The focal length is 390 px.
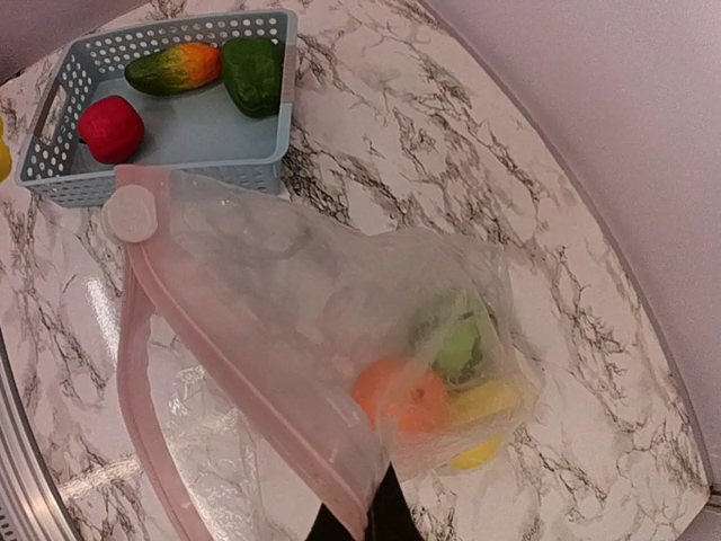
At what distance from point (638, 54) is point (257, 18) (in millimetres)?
416

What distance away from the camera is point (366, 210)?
1.295 feet

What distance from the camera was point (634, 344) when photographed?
0.380 meters

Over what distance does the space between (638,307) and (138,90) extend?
67.0 cm

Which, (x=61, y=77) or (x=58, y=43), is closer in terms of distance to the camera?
(x=61, y=77)

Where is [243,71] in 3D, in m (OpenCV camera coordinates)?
(-0.113, -0.206, 0.363)

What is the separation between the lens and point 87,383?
0.322 m

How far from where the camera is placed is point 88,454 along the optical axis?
0.989 feet

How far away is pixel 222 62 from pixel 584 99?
1.382ft

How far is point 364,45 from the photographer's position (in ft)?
1.509

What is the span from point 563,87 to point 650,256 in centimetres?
23.7

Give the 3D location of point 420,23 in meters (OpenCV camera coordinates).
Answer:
(0.101, -0.356, 0.484)

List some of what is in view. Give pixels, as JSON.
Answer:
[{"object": "striped green melon", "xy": [462, 338]}, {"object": "pinkish zipper strip", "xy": [242, 378]}]

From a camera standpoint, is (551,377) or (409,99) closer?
(551,377)

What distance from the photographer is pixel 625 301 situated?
15.52 inches

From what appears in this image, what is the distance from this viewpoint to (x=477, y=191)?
1.353ft

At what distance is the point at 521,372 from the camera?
0.359 m

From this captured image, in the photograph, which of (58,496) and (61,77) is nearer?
(58,496)
